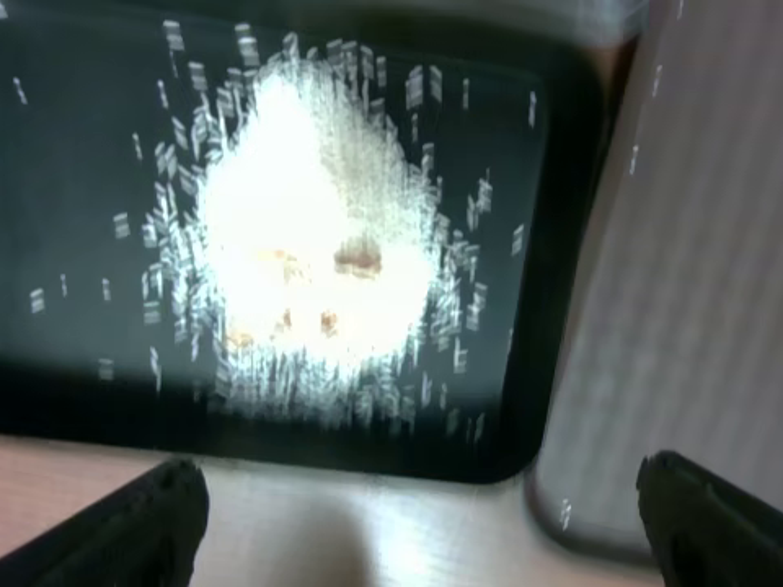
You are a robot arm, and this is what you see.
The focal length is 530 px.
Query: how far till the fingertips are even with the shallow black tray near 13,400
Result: 4.5in.
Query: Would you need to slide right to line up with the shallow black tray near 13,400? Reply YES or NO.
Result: NO.
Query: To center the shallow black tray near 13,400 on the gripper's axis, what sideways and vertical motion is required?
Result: 7.0in to the left / 2.8in down.
